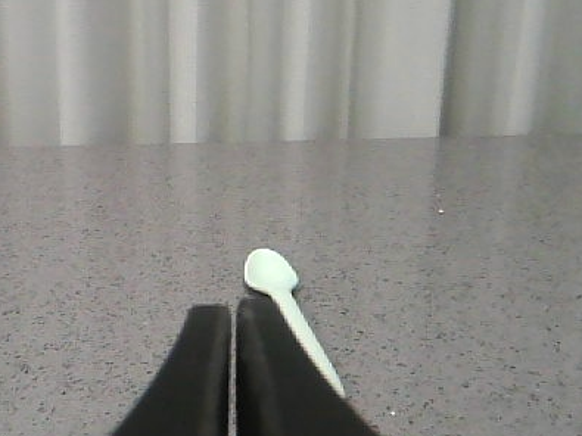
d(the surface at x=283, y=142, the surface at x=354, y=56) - 13 centimeters
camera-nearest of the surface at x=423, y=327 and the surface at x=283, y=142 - The surface at x=423, y=327
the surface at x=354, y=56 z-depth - 83 centimeters
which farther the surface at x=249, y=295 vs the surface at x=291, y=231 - The surface at x=291, y=231
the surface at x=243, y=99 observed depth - 82 centimeters
